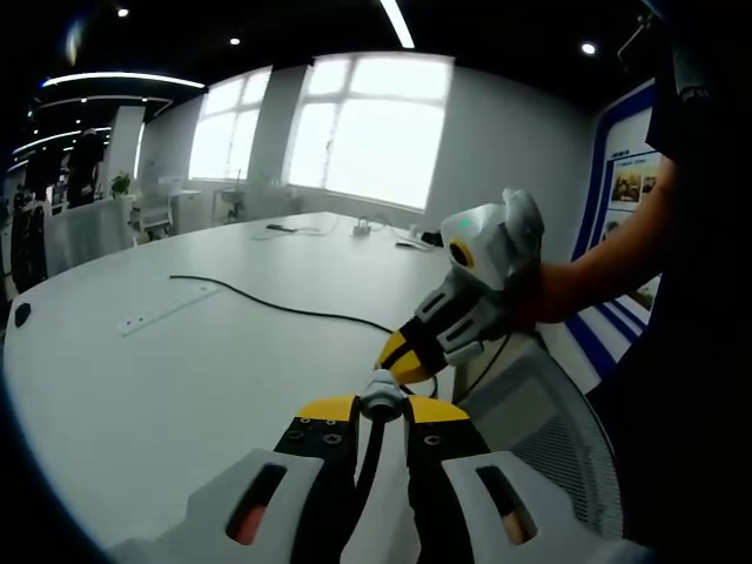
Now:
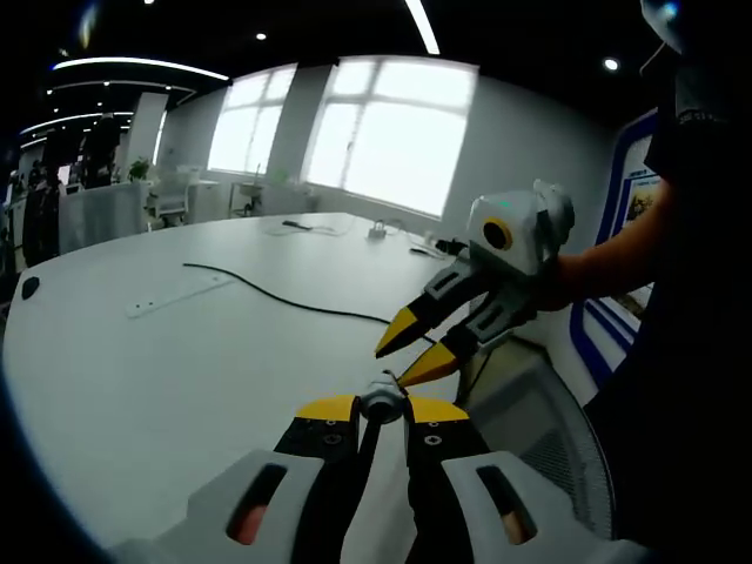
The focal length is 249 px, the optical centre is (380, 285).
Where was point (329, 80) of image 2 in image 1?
[305, 81]
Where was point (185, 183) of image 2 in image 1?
[167, 195]
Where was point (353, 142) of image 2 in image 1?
[331, 141]
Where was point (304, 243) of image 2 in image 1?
[290, 246]
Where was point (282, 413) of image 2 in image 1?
[279, 414]
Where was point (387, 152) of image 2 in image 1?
[366, 148]
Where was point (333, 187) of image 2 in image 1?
[314, 187]
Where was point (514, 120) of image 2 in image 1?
[492, 109]
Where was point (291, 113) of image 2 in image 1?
[269, 116]
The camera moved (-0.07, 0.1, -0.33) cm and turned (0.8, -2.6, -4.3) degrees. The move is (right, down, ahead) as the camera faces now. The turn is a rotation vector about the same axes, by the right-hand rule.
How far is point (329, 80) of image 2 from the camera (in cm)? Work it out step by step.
Match in image 1: (305, 81)
Lens distortion: too large to triangulate
Estimated depth ≈ 244.7 cm
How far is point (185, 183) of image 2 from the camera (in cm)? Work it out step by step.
Match in image 1: (167, 195)
Lens distortion: too large to triangulate
Estimated depth ≈ 240.6 cm
